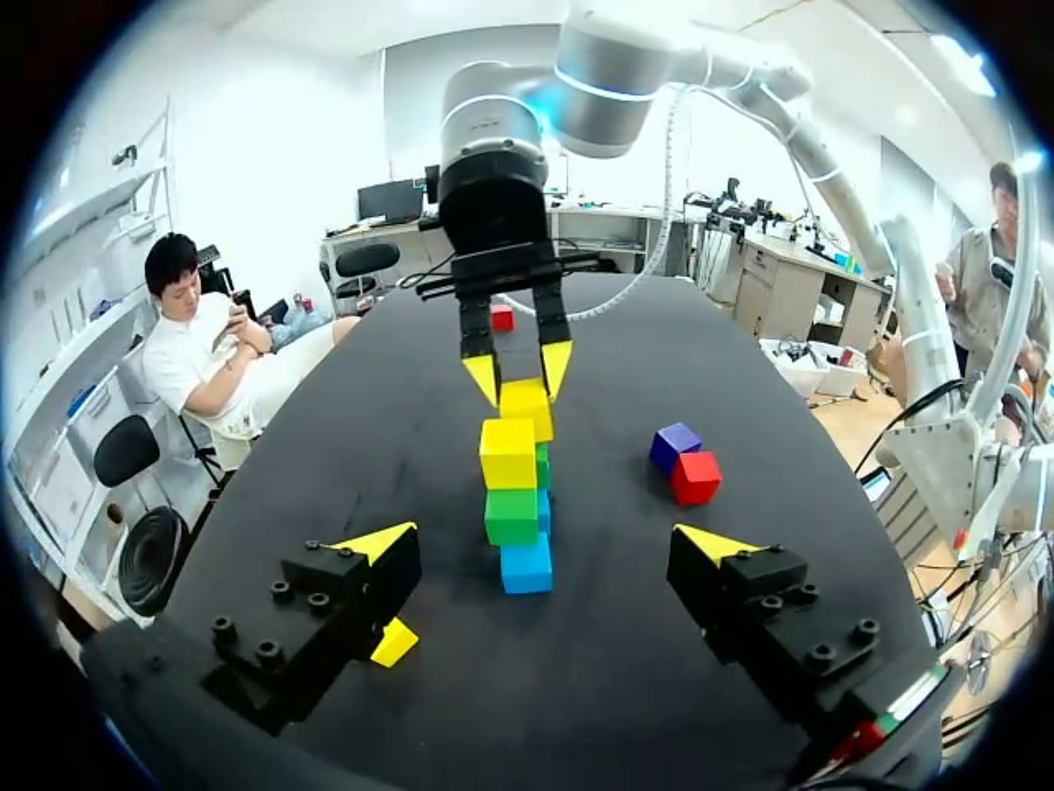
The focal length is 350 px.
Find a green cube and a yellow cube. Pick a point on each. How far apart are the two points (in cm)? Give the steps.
Green cube: at (511, 518), depth ≈ 18.6 cm
Yellow cube: at (506, 440), depth ≈ 19.5 cm
Offset across the image ≈ 4.3 cm
Depth offset = 19.5 − 18.6 = 0.9 cm
Distance = √(offset across the image² + depth offset²) = √(4.3² + 0.9²) = 4.4 cm
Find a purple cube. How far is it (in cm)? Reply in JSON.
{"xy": [676, 440], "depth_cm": 27.4}
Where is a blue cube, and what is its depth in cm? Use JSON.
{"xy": [524, 564], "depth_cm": 19.2}
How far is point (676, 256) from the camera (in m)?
2.620
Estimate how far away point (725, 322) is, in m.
0.550
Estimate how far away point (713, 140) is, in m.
2.112
